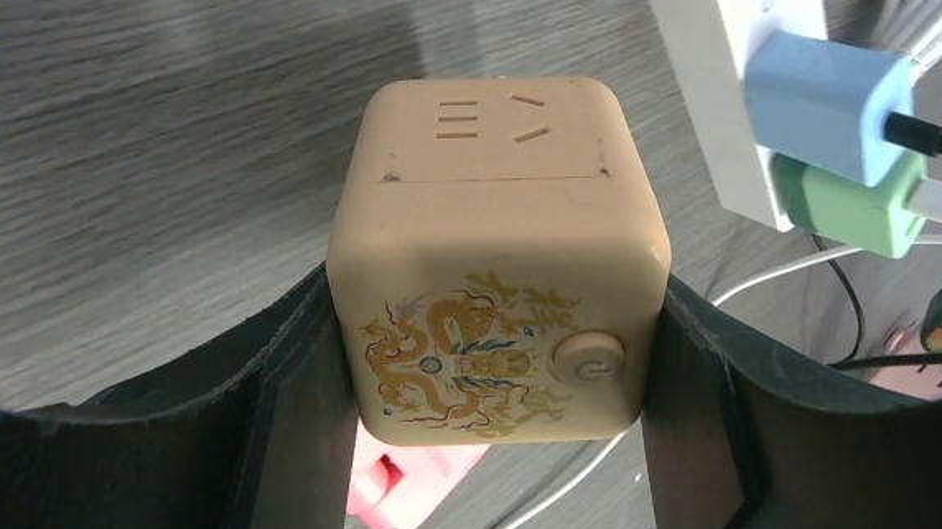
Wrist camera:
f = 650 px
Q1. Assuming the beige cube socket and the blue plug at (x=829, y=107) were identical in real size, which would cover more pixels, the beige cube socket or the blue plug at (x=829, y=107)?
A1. the beige cube socket

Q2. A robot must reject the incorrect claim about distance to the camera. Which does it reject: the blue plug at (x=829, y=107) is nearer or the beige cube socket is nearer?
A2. the blue plug is nearer

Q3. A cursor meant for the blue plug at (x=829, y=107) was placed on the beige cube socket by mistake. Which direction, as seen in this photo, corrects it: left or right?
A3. right

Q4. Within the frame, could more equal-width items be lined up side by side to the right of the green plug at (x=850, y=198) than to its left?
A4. no

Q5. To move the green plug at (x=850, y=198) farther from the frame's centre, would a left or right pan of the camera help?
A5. left

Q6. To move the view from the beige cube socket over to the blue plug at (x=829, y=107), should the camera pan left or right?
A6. right

